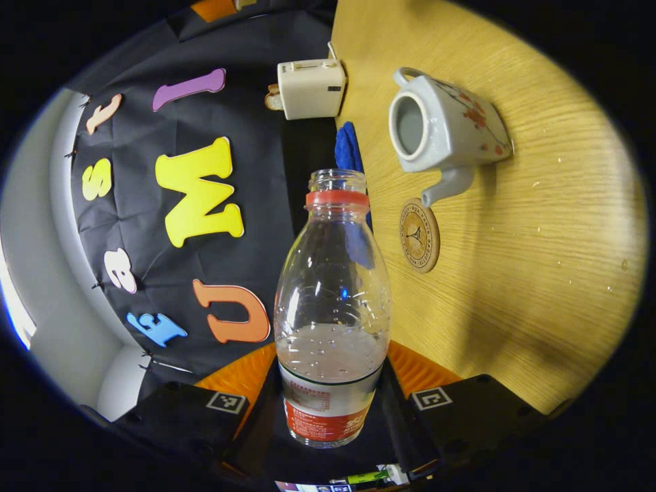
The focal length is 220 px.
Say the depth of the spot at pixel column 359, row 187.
About 9.8 cm.
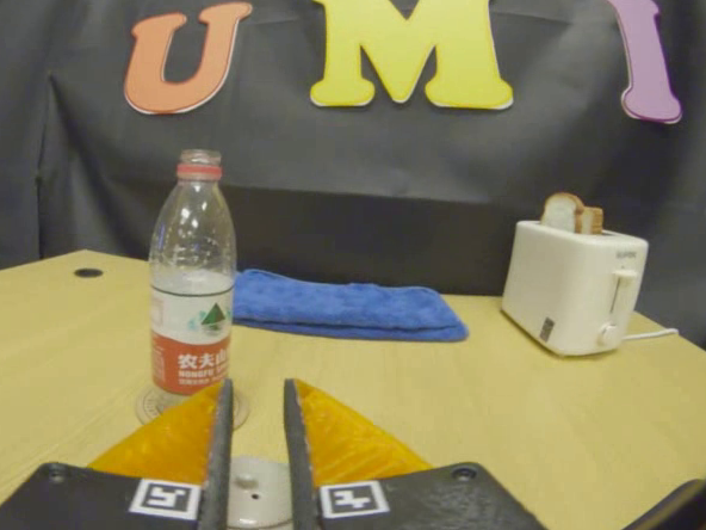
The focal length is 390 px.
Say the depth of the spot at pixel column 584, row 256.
About 41.1 cm.
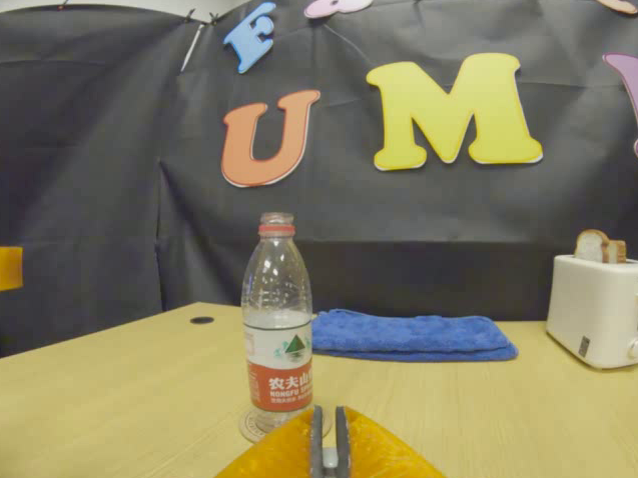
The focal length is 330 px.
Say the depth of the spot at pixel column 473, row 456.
About 19.9 cm.
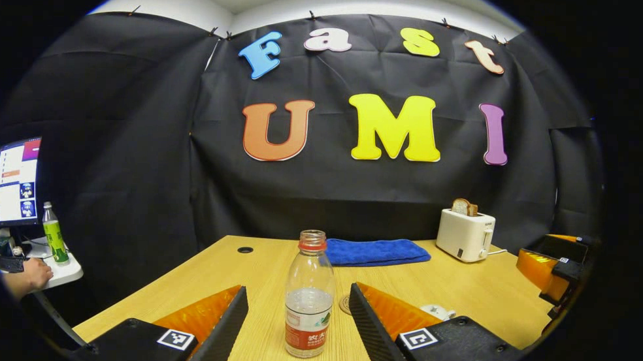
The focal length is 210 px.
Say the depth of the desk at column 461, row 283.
About 36.6 cm.
